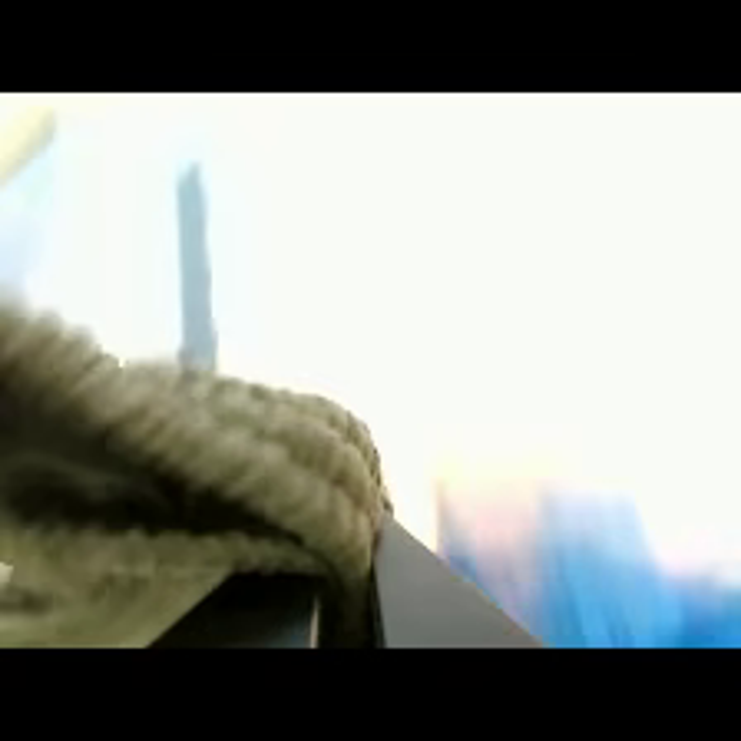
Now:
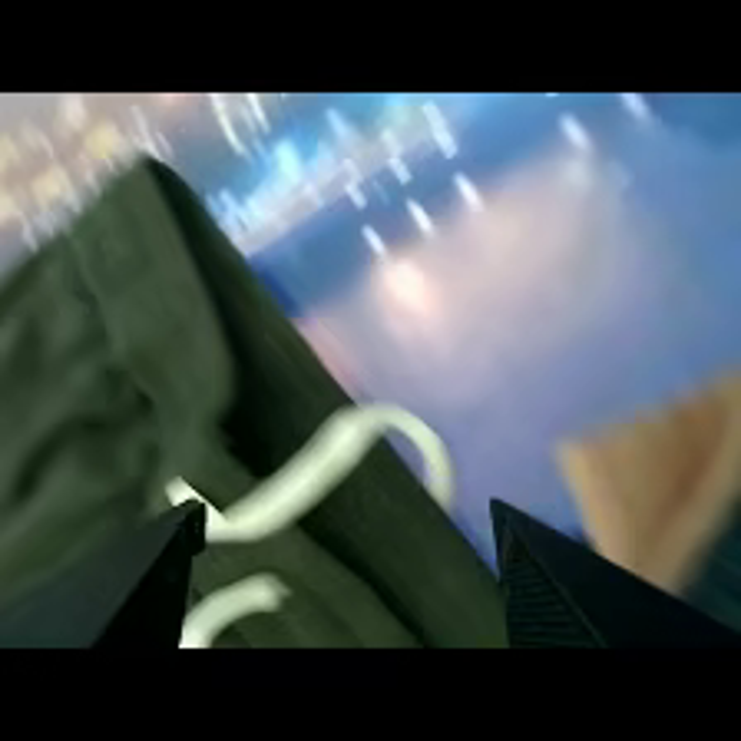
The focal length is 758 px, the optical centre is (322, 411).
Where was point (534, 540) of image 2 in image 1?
on the gripper
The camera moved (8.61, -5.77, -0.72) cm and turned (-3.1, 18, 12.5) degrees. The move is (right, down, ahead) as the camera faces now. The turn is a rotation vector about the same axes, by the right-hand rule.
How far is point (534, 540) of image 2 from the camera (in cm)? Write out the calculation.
Same point in image 1: it moves with the camera, so can't triangulate
Depth by eye ≈ 15.6 cm
